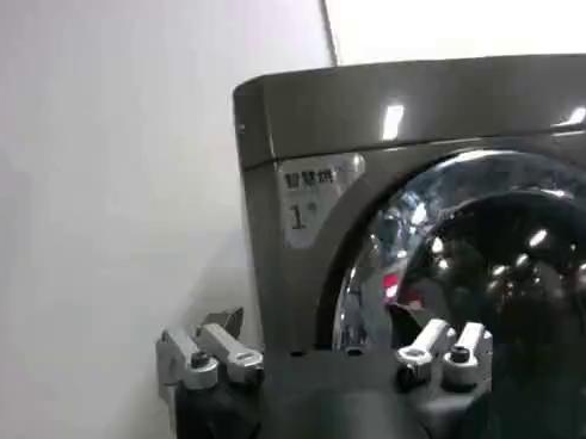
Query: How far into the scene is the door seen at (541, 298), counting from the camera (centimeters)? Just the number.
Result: 55.8
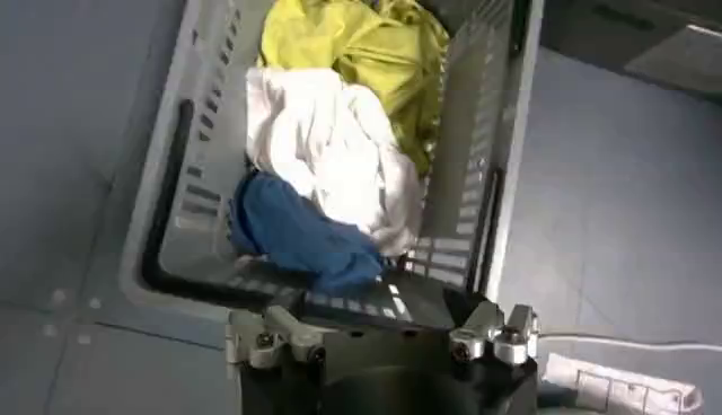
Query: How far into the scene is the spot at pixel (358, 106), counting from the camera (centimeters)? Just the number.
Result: 36.8
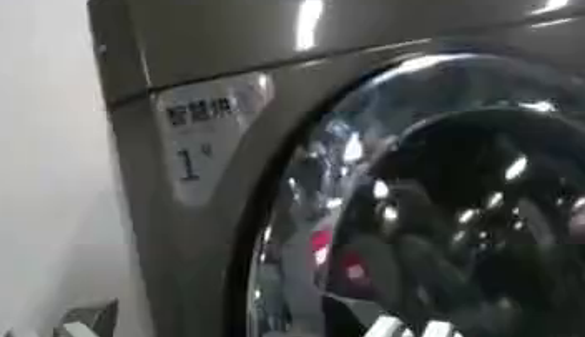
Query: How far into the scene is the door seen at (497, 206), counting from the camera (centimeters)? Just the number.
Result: 61.4
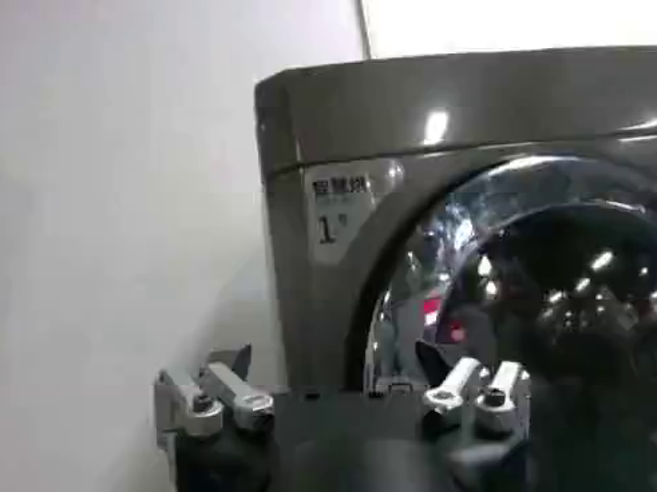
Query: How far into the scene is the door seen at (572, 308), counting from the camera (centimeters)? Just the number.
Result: 55.7
